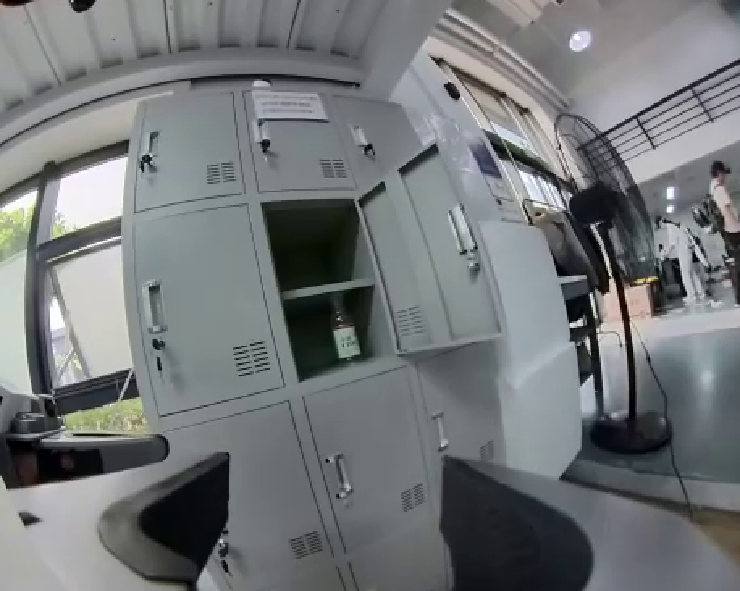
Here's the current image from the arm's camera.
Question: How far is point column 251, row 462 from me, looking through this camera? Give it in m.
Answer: 0.369

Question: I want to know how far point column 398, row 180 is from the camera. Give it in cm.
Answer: 55.8

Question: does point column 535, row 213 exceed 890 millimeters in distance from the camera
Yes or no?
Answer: yes

